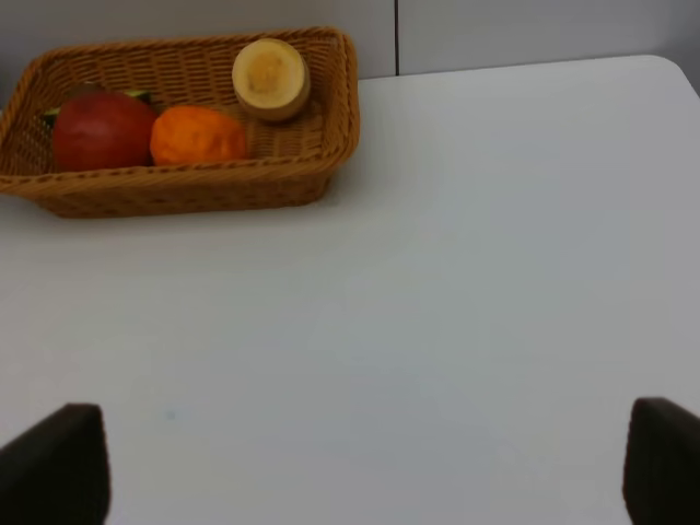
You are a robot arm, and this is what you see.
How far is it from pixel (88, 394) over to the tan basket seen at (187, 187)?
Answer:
161 millimeters
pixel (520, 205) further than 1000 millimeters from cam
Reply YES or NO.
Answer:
NO
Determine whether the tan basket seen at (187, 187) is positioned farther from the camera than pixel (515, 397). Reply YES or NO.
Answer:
YES
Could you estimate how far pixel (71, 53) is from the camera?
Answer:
597 millimeters
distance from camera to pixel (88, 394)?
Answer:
435 millimeters
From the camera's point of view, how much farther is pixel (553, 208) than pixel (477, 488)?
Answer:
141 millimeters
